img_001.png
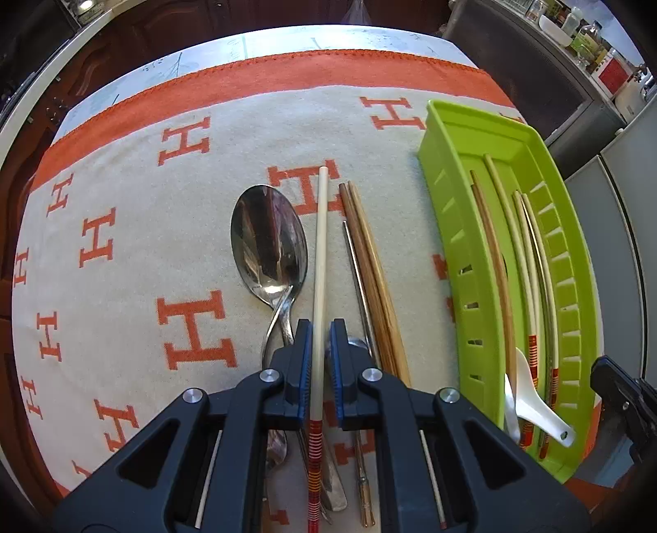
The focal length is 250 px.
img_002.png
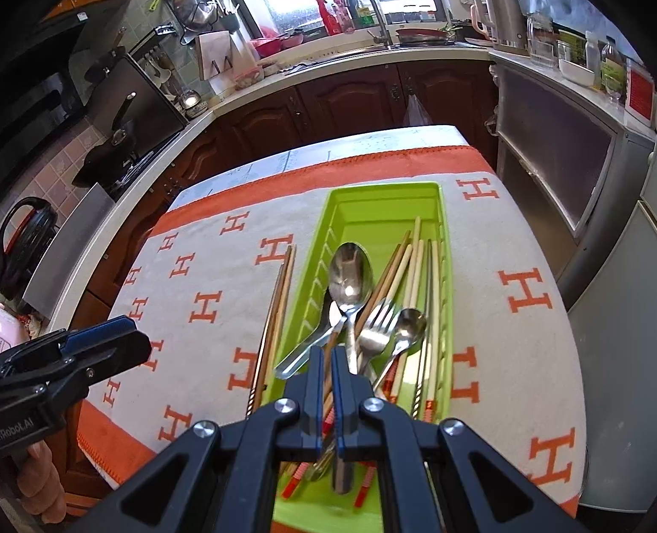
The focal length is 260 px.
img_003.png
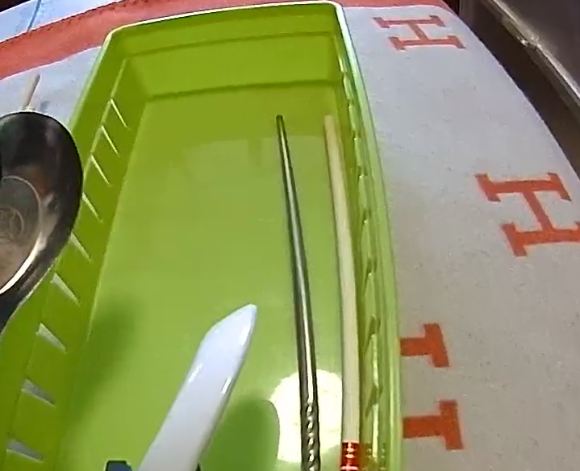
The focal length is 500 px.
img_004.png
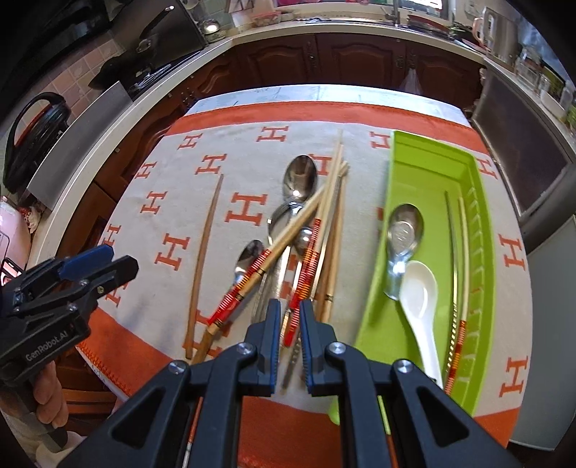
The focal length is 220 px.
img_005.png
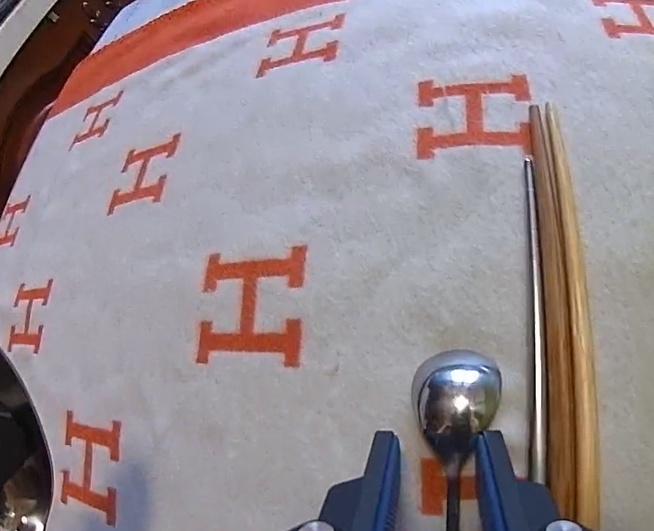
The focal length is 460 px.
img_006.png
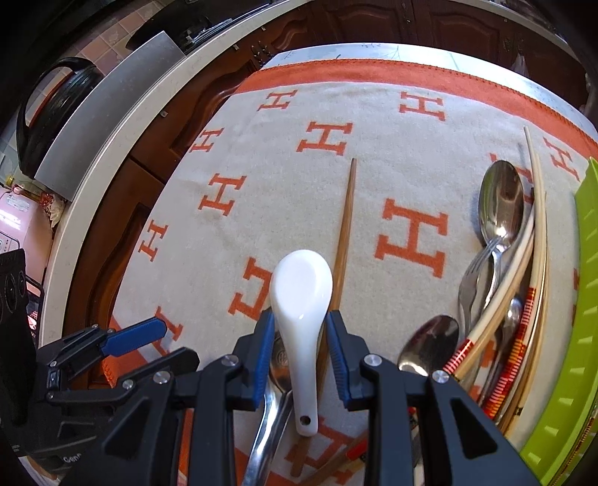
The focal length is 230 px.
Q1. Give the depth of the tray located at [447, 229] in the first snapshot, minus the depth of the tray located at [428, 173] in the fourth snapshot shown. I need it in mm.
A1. -93

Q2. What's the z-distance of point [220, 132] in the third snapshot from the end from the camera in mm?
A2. 353

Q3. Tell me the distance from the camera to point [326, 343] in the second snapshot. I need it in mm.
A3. 200

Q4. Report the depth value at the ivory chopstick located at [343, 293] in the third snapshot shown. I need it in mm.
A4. 176

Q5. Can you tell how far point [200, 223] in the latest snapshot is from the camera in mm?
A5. 207

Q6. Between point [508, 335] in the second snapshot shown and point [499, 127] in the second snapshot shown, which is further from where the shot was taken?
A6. point [499, 127] in the second snapshot shown

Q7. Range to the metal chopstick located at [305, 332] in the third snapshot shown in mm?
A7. 170

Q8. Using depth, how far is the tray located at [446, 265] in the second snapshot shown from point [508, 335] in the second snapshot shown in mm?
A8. 82

